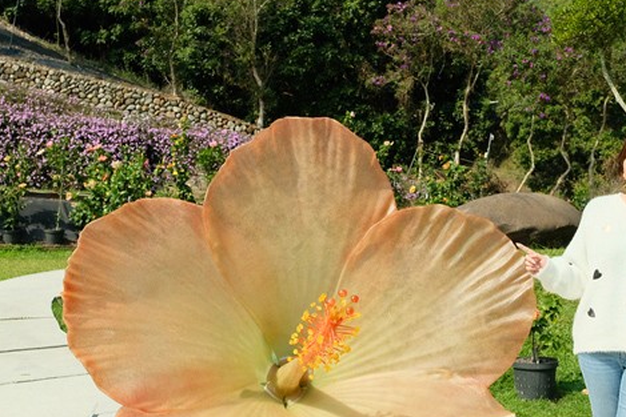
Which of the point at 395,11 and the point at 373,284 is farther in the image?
the point at 395,11

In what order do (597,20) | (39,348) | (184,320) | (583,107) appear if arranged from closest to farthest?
1. (184,320)
2. (39,348)
3. (597,20)
4. (583,107)

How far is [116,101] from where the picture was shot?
23361 millimetres

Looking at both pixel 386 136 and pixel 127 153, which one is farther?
pixel 386 136

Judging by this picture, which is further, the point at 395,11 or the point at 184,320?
the point at 395,11

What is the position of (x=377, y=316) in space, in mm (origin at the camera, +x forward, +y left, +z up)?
(3160, -193, -322)

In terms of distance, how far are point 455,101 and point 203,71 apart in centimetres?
567

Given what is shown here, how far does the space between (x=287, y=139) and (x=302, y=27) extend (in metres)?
20.8

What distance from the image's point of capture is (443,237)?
10.4 ft

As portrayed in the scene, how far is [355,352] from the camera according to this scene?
3165 mm

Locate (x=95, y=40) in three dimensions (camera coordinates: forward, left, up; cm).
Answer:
(2607, 520, 407)

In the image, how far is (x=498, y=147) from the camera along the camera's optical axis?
23598 mm

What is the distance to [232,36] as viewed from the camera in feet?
76.6

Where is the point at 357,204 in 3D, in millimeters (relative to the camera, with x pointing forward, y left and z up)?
(3151, -132, 12)

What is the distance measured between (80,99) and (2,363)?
18.0m

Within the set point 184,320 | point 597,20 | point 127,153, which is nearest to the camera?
point 184,320

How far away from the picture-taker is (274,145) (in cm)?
311

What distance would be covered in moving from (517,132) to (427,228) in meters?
18.9

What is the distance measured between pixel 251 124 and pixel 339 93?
85.0 inches

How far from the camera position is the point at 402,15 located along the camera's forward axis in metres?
23.3

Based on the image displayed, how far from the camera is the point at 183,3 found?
2409 centimetres

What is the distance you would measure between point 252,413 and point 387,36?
21007 mm

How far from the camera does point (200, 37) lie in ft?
77.0
